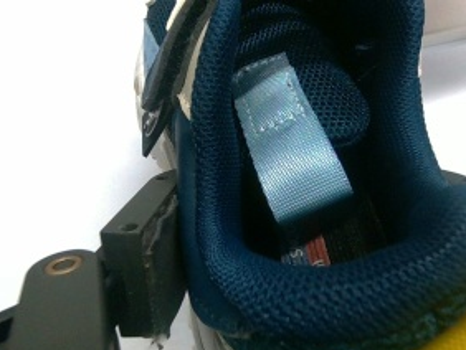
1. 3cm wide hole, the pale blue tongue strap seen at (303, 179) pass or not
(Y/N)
Y
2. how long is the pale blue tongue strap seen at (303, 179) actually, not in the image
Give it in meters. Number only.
0.04
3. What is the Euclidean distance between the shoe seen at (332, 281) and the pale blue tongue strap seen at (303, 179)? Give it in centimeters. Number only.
3
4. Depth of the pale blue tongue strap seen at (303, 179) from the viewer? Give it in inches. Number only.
3
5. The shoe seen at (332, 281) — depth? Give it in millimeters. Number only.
61
